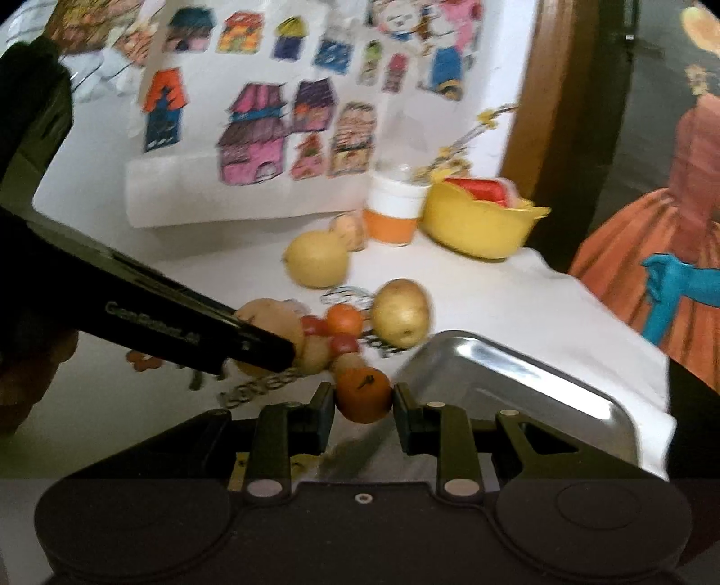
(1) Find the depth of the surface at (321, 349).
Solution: 22.1 centimeters
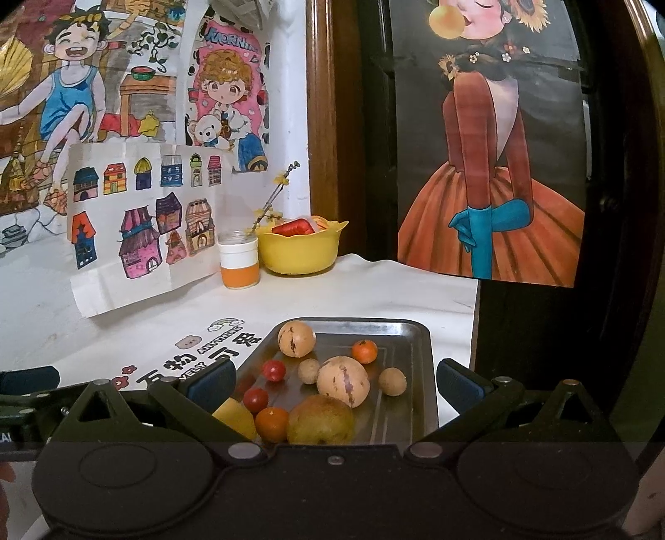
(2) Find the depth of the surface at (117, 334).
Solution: 39.8 centimeters
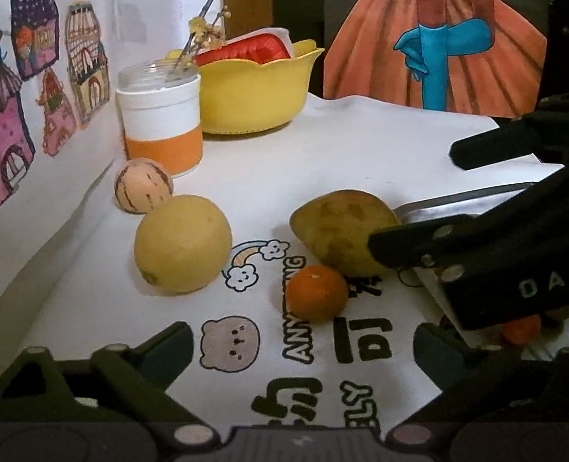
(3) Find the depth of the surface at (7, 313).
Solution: 17.1 centimeters
